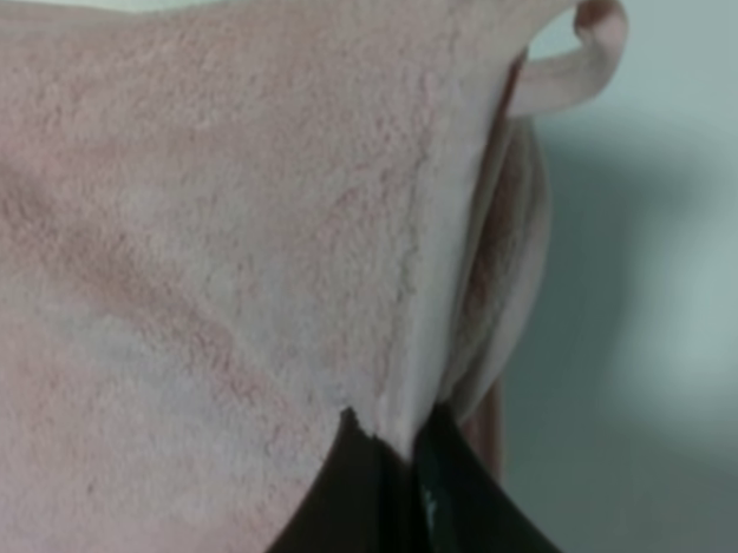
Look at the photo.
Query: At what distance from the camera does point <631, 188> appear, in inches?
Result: Approx. 7.9 inches.
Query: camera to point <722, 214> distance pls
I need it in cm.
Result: Approx. 20.2 centimetres.
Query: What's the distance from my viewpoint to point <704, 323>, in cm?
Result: Approx. 20.7 centimetres.
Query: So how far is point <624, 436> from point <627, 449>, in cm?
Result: Approx. 0.4 centimetres.
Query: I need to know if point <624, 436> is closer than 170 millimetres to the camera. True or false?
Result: False.
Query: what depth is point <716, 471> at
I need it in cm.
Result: Approx. 21.4 centimetres.
